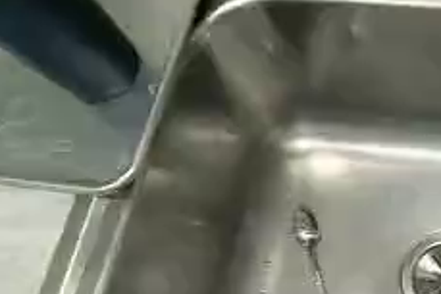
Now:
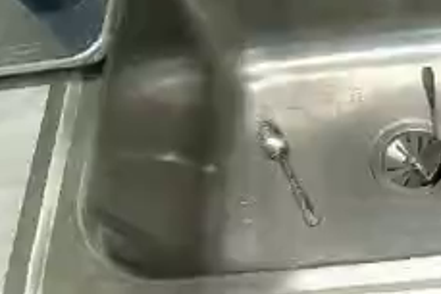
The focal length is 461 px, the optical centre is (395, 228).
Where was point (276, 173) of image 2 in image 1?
[301, 266]
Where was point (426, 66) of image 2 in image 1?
out of view
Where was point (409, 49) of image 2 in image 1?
out of view
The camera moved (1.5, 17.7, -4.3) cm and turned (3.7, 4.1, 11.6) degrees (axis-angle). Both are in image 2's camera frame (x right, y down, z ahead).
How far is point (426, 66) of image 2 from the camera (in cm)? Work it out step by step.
Match in image 1: out of view, so can't triangulate
Estimated depth ~ 60.9 cm
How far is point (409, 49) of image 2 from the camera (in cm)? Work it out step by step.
Match in image 1: out of view, so can't triangulate
Estimated depth ~ 61.4 cm
